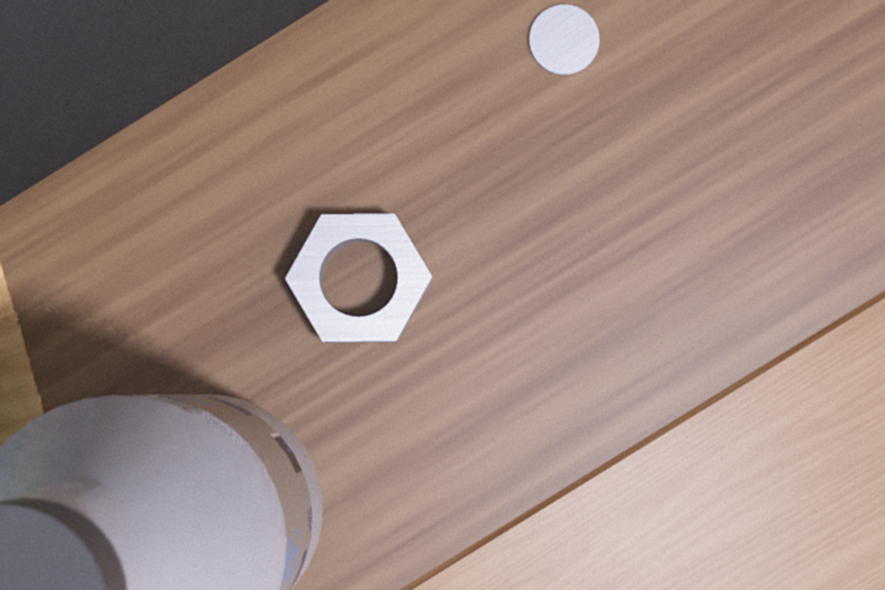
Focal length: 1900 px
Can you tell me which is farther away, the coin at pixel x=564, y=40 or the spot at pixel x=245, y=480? coin at pixel x=564, y=40
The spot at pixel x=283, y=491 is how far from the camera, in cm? 39.4
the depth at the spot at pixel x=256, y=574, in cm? 34.9
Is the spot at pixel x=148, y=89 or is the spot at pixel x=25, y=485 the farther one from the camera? spot at pixel x=148, y=89
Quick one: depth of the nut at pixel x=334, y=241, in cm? 48.1
